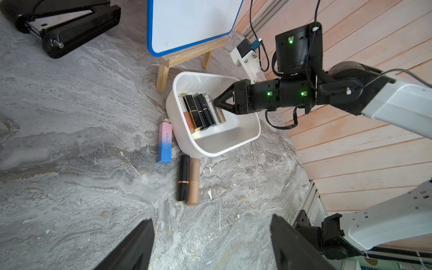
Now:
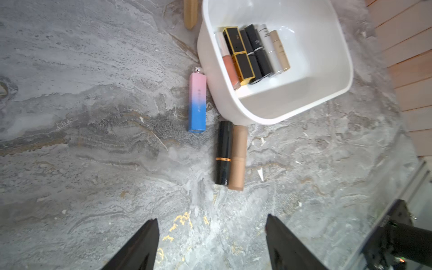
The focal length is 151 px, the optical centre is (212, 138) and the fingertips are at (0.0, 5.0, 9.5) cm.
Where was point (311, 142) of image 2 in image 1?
[243, 170]
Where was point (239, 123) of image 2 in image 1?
[194, 156]
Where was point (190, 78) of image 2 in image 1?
[160, 125]
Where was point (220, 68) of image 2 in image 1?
[182, 119]
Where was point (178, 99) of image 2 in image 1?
[150, 139]
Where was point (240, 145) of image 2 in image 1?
[195, 172]
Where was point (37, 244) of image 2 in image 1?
[17, 264]
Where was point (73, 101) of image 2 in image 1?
[67, 139]
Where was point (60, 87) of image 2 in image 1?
[57, 127]
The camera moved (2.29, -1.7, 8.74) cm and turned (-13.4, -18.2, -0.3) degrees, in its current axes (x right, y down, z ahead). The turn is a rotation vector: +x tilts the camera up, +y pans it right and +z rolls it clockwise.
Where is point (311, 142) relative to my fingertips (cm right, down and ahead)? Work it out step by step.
Match in image 1: (243, 170)
Lens distortion: small
Without the rotation = (243, 170) rotated by (13.4, 18.2, 0.3) degrees = (297, 136)
Shift in x = 297 - 311 = -14 px
Pixels from centre = 297 - 212 = 85 px
Depth = (focal length · move right - pixels from centre · move ahead) / shift = (151 · 2.29 - 85 · 8.74) / (-14) = (345.79 - 742.9) / (-14) = -397.11 / (-14) = 28.4 cm
Right of the camera = (x - centre x) · depth / focal length = (311 - 212) · 28.4 / 151 = 18.6 cm
Down from the camera = (y - centre y) · depth / focal length = (142 - 138) · 28.4 / 151 = 0.8 cm
Offset = (right, down, depth) - fingertips = (18.6, 0.8, 28.4) - (0.0, 5.0, 9.5) = (18.6, -4.2, 18.9) cm
Is that point where the fingertips would close? no
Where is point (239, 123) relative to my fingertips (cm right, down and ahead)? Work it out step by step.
Match in image 1: (194, 156)
Lens distortion: small
Without the rotation = (194, 156) rotated by (13.4, 18.2, 0.3) degrees = (243, 120)
Shift in x = 243 - 239 = 4 px, too small to triangulate
Estimated depth ≈ 20.3 cm
Right of the camera ≈ 3.7 cm
Down from the camera ≈ -1.8 cm
Offset = (right, down, depth) - fingertips = (3.7, -1.8, 20.3) - (0.0, 5.0, 9.5) = (3.7, -6.8, 10.8) cm
Is that point where the fingertips would close? no
